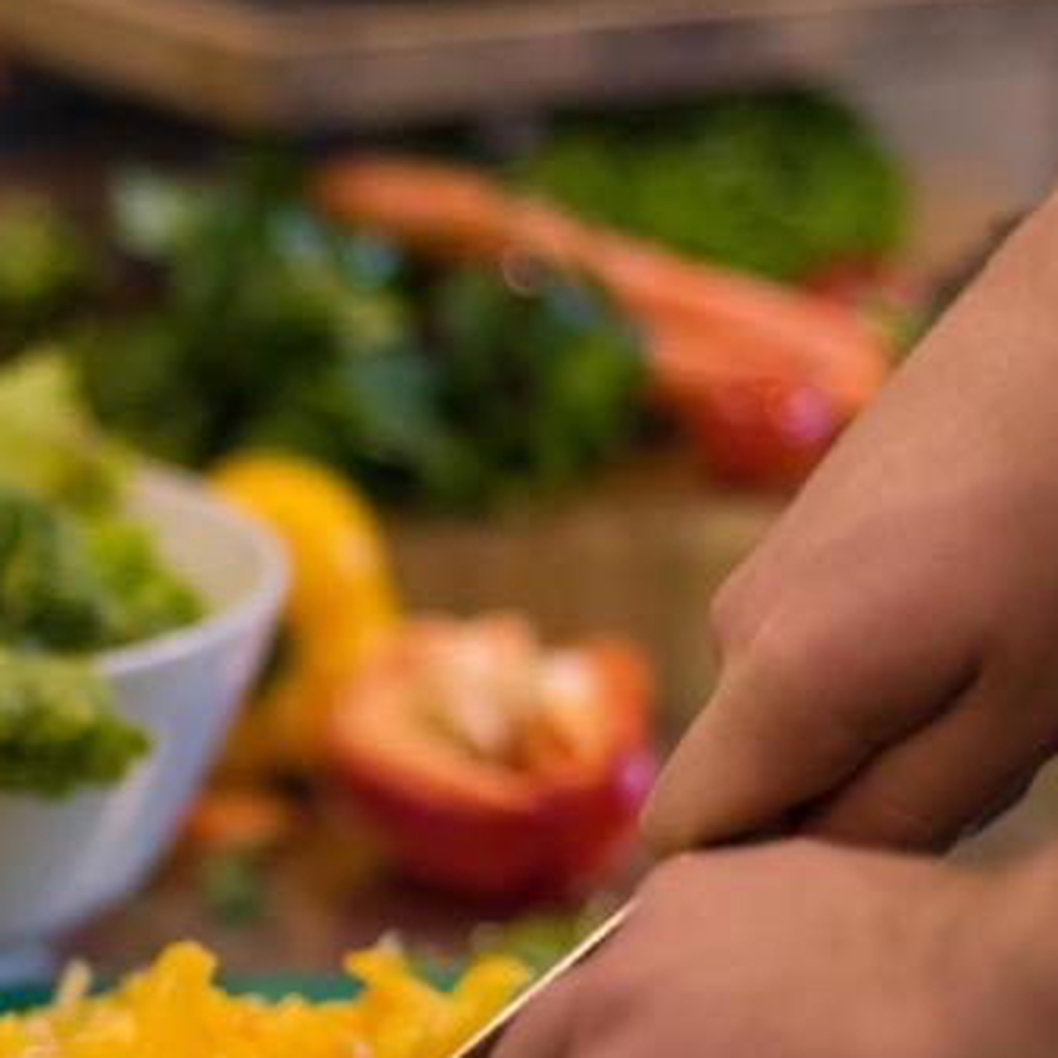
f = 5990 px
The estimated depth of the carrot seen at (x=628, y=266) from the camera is 1.76 metres.
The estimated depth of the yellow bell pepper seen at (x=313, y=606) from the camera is 1.48 metres.
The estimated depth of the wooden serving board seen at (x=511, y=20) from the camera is 1.94 metres.
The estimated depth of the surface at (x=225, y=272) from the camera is 1.66 metres.
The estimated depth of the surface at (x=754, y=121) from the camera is 2.00 metres.
